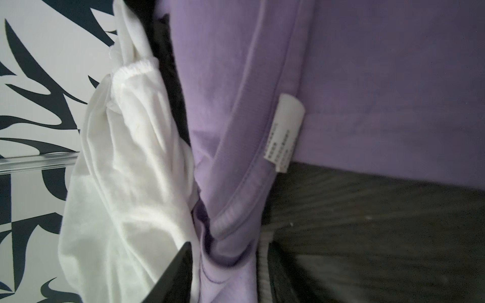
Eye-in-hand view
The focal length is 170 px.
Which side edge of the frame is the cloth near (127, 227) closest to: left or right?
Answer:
left
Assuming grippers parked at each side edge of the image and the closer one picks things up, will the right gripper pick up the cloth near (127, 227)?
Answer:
no
